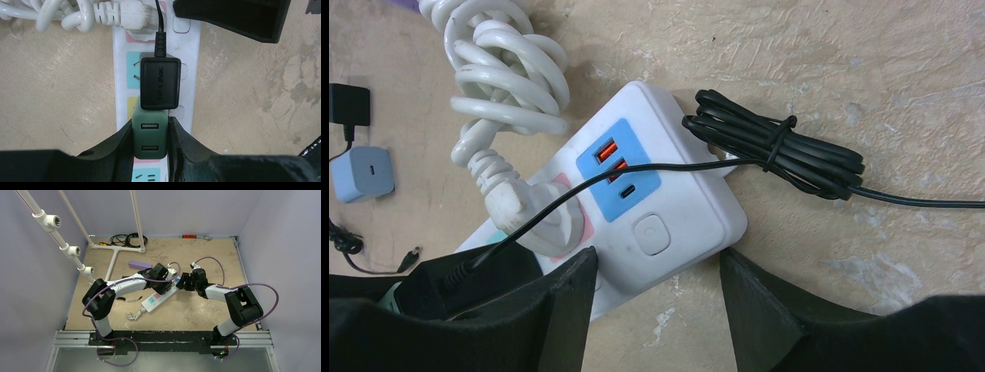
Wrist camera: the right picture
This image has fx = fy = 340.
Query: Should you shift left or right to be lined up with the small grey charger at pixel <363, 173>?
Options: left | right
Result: left
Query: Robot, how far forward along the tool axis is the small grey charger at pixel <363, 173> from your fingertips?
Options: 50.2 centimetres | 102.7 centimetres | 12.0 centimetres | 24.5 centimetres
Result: 12.0 centimetres
